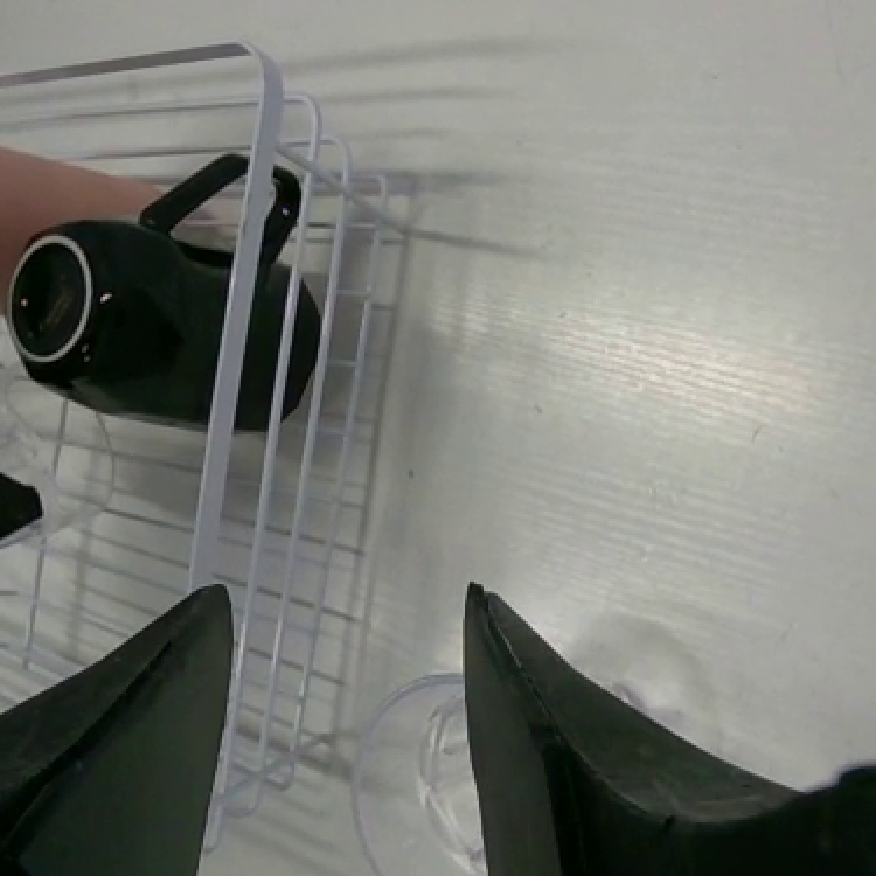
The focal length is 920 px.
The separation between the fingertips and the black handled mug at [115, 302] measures 8.3 inches.
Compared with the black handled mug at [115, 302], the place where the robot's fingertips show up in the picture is lower.
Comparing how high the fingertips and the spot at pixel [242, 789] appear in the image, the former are higher.
